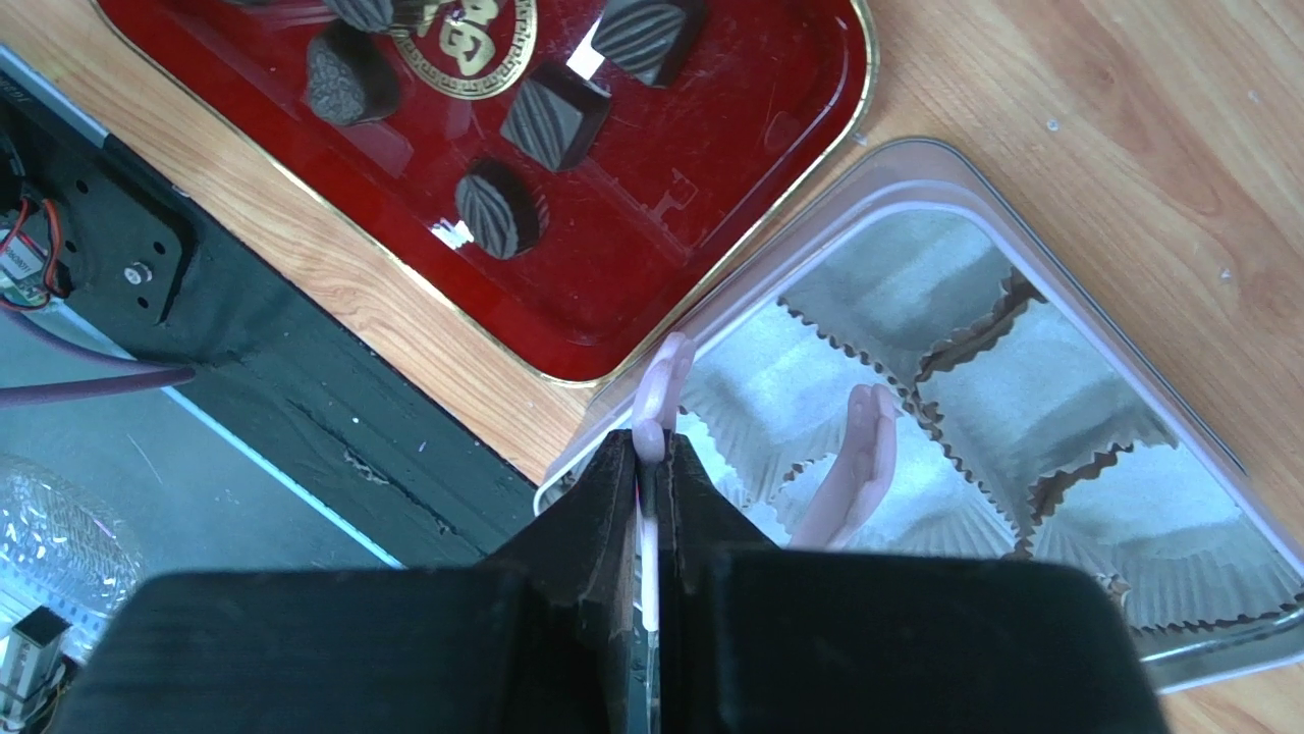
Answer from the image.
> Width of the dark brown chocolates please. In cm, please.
3 cm
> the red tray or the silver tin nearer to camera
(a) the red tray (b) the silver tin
b
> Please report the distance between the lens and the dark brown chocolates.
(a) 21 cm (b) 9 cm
a
